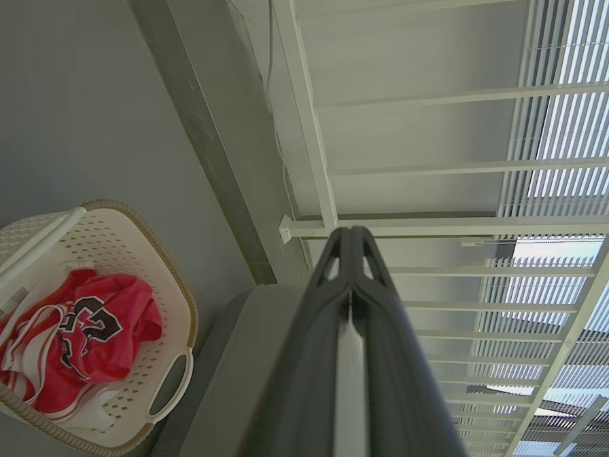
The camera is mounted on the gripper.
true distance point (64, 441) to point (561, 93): 40.7 inches
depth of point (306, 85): 30.0 inches
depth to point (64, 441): 14.0 inches
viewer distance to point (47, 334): 16.5 inches
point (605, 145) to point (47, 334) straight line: 45.5 inches
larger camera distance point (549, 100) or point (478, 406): point (478, 406)
